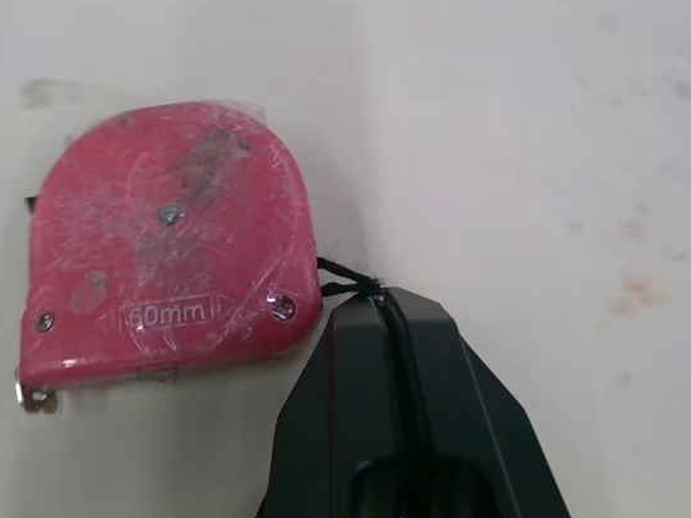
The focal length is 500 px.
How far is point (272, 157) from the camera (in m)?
0.10
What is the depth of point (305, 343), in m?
0.09
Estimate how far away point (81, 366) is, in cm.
8.3
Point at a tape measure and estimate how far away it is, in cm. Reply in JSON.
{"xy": [165, 240], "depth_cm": 9.0}
